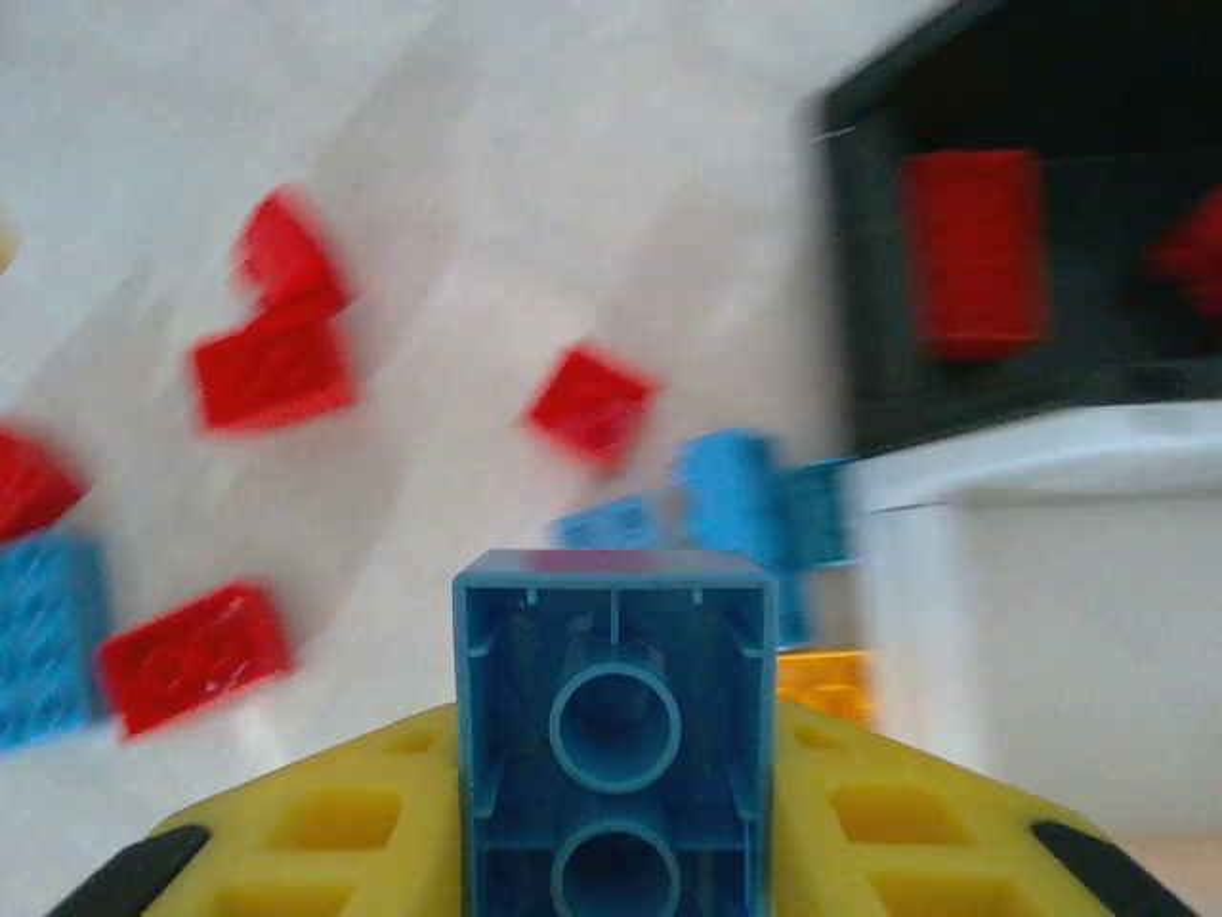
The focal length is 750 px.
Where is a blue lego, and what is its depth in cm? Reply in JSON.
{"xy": [615, 736], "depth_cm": 8.1}
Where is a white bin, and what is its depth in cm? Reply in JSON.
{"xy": [1051, 574], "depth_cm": 23.2}
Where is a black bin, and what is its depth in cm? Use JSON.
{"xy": [1117, 316], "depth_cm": 24.8}
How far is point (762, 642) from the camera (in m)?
0.07
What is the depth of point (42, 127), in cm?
29.7
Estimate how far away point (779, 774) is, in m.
0.07
